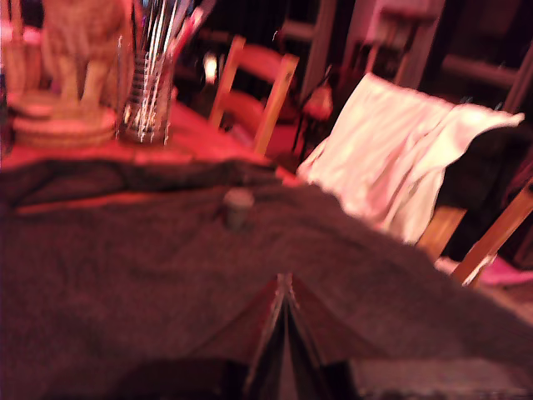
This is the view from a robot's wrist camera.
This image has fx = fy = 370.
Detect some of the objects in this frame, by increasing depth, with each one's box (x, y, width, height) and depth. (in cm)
dark cloth: [0, 161, 533, 239]; 35.1 cm
small grey cylinder: [224, 188, 30, 43]; 44.7 cm
wooden chair: [416, 206, 51, 56]; 61.6 cm
paintbrush: [140, 0, 18, 51]; 61.7 cm
paintbrush: [163, 0, 28, 52]; 63.0 cm
paintbrush: [167, 0, 49, 62]; 64.4 cm
wooden figurine: [13, 0, 120, 147]; 70.1 cm
white cloth: [297, 74, 227, 169]; 70.7 cm
wooden chair: [452, 178, 81, 107]; 77.2 cm
wooden chair: [209, 37, 89, 117]; 91.1 cm
wooden chair: [441, 42, 92, 71]; 299.9 cm
wooden chair: [343, 6, 94, 79]; 353.3 cm

